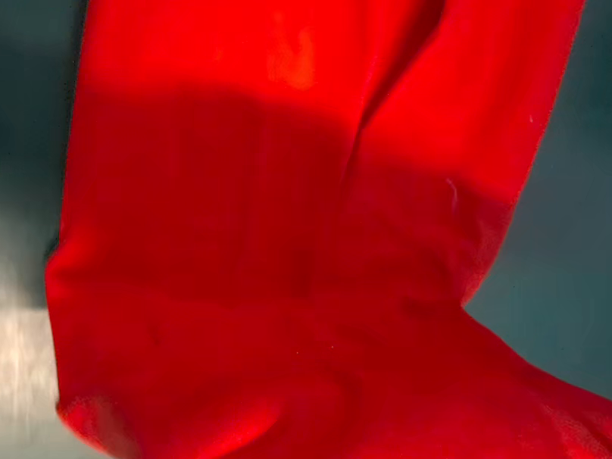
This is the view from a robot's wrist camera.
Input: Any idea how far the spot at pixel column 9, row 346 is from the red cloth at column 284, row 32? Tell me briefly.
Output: roughly 0.143 metres
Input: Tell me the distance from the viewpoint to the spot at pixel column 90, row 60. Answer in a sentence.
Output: It's about 0.145 metres away.
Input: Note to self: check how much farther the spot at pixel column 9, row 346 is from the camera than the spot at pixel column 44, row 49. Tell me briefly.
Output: Estimated 0.022 metres.
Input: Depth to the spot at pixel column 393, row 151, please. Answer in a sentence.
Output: It's about 0.226 metres away.
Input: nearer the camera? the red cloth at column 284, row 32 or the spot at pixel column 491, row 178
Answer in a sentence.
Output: The red cloth at column 284, row 32 is in front.
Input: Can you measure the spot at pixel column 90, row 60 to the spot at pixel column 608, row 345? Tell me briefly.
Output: approx 0.388 metres
